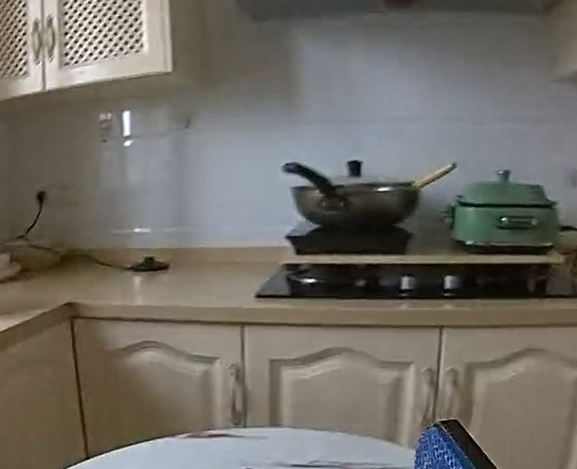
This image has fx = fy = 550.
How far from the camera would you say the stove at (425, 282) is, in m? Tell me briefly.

Measured from the camera, the stove at (425, 282) is 1.33 meters away.

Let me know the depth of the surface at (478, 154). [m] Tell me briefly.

The distance between the lens and the surface at (478, 154) is 1.74 meters.

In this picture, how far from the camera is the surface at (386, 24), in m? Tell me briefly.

Relative to the camera, the surface at (386, 24) sits at a depth of 1.75 meters.

